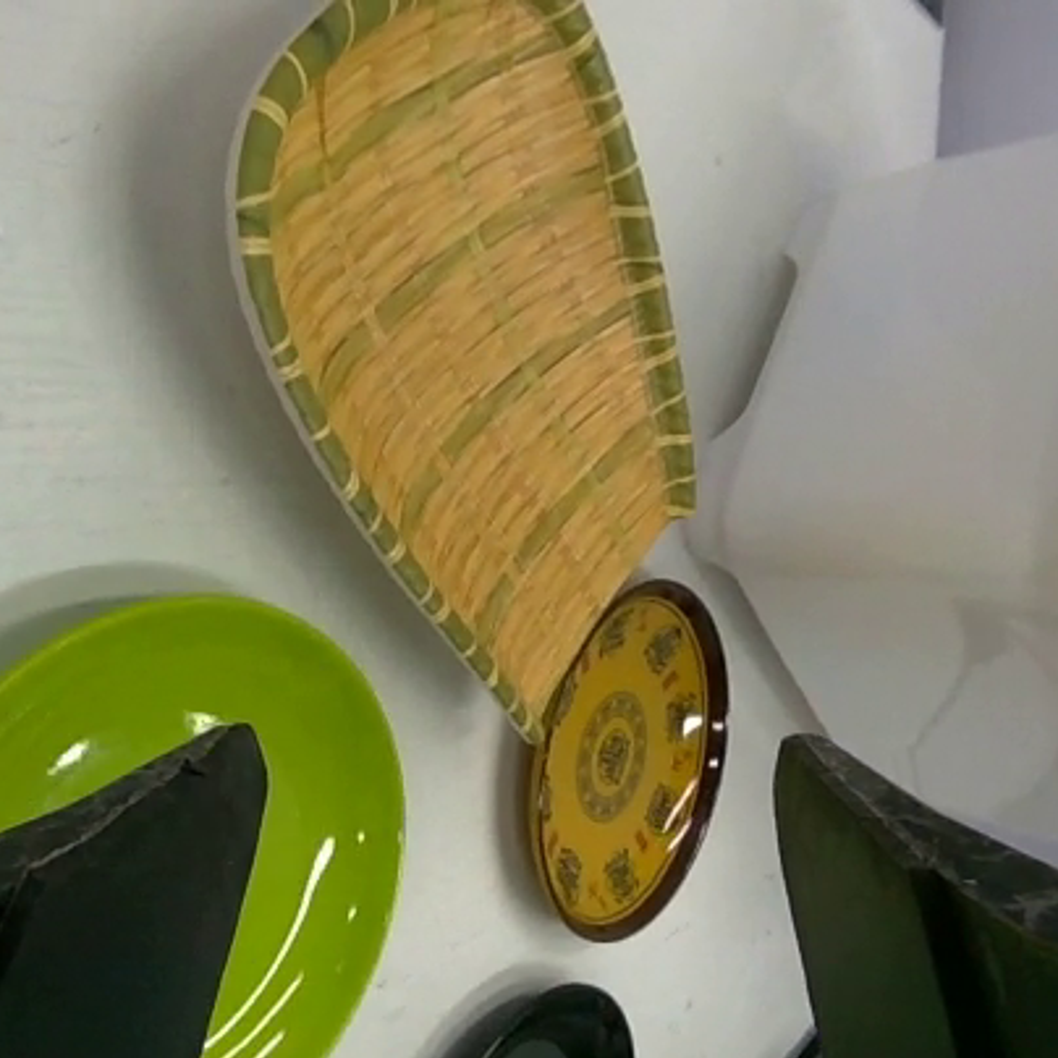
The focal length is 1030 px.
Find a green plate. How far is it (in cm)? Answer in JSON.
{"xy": [147, 674], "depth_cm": 24.0}
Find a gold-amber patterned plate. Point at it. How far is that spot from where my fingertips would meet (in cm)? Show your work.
Where the fingertips would meet: at (514, 754), depth ≈ 14.9 cm
Gold-amber patterned plate: at (627, 771), depth ≈ 44.5 cm
Forward = object depth - fingertip depth = 44.5 - 14.9 = 29.6 cm
Right of the fingertips ≈ 3.8 cm
Down from the fingertips ≈ 4.0 cm
Total distance = sqrt(forward^2 + right^2 + down^2) = sqrt(29.6^2 + 3.8^2 + 4.0^2) = 30.1 cm
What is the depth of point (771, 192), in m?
0.499
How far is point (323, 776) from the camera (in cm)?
29.1
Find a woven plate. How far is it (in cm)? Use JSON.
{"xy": [451, 273], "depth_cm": 31.1}
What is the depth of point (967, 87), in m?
0.735
